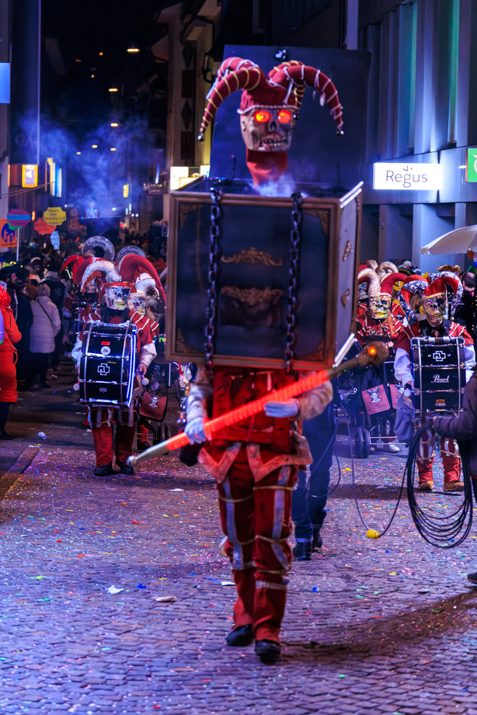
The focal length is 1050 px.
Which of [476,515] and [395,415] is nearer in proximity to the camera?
[476,515]

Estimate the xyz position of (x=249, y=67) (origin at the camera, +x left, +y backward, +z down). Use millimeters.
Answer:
(-61, -5658, -1563)

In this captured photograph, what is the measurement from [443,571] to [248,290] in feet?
9.60

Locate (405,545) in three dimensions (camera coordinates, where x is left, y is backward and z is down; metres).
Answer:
(-1.27, -7.98, 1.42)

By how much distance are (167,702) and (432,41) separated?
21718 millimetres

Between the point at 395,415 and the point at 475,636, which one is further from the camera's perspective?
the point at 395,415

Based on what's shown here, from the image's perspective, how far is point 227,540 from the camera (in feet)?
18.5

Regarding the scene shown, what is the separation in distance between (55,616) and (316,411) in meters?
1.97

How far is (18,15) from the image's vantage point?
41.4m

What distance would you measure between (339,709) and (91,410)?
243 inches

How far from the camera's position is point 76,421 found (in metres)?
14.4

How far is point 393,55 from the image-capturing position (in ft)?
90.1

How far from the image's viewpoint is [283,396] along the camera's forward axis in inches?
214

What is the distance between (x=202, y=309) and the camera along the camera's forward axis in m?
5.52

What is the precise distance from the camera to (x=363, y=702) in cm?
486

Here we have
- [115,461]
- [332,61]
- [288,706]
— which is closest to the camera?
[288,706]

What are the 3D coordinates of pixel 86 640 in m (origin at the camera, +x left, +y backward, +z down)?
(0.81, -5.65, 1.52)

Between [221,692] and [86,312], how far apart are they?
6.44m

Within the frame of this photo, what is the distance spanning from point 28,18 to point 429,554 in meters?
38.6

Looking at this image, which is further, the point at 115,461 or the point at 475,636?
the point at 115,461

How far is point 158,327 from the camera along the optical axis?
11.1m

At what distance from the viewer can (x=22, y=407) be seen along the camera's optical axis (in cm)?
1549

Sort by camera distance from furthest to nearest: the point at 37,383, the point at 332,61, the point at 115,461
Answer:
the point at 37,383 > the point at 115,461 > the point at 332,61
